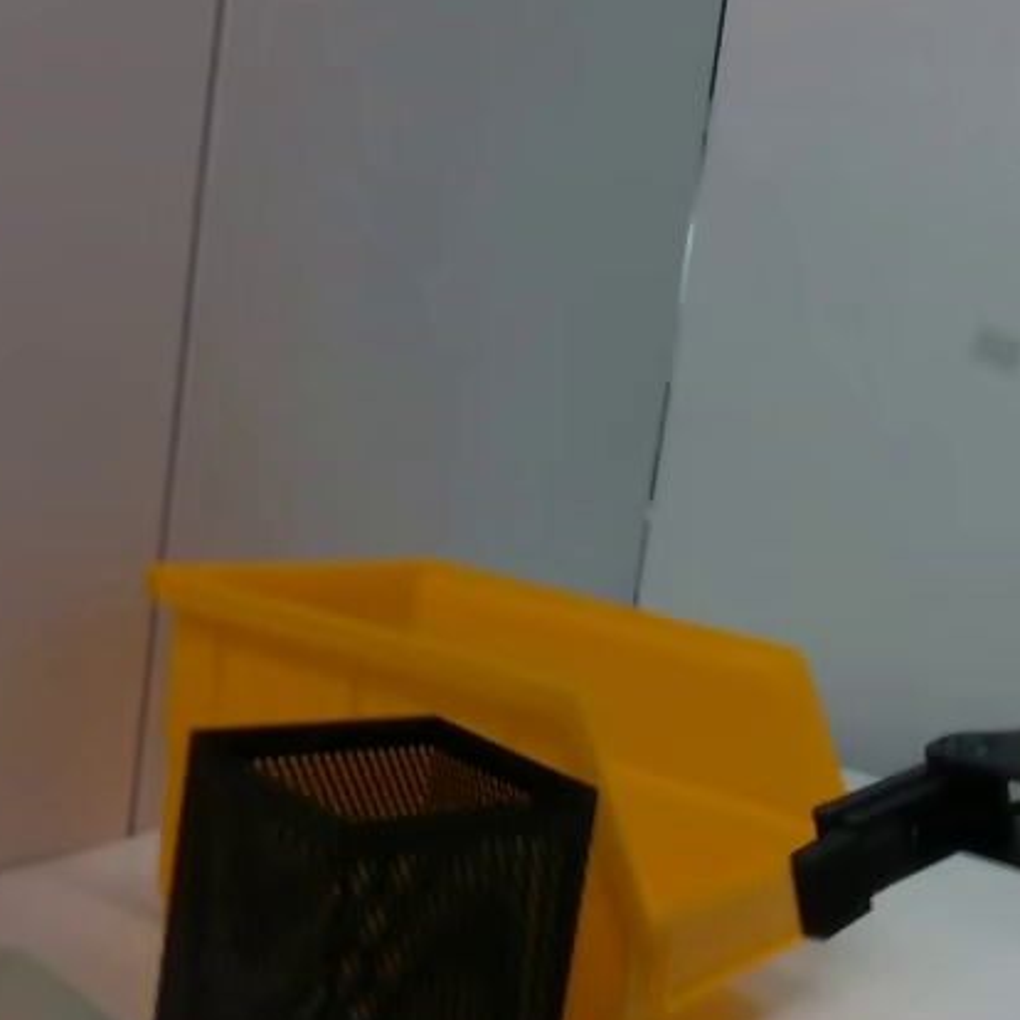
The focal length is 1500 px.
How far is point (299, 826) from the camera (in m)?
0.321
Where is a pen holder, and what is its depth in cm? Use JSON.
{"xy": [358, 937], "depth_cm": 31.9}
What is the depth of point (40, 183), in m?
0.504
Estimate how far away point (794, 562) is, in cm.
94.1
